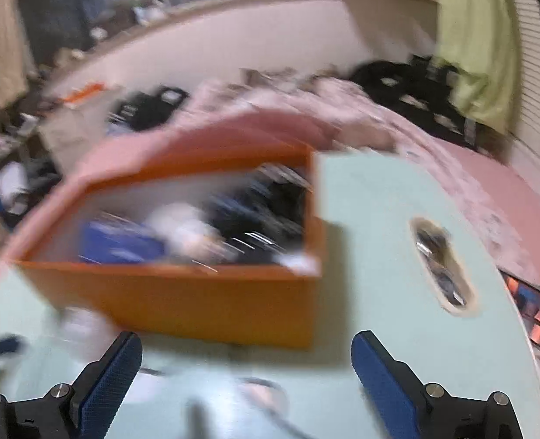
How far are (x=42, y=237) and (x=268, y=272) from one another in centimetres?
23.4

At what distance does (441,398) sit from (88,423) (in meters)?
0.106

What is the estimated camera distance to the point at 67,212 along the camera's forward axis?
0.228 metres

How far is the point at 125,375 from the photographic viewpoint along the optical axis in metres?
0.076

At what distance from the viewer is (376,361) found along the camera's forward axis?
0.081 m

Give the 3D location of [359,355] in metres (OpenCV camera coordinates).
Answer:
(0.038, 0.054, 0.095)

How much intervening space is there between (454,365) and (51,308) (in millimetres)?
351

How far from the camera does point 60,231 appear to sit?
0.702 ft

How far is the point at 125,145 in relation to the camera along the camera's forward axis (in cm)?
61.0

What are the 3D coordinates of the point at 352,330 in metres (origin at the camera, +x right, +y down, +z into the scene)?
(0.058, 0.074, 0.166)

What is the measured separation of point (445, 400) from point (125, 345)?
0.369ft

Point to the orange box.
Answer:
(201, 297)

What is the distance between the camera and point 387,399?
0.068m

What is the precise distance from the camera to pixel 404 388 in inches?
2.47

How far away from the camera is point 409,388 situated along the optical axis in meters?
0.063
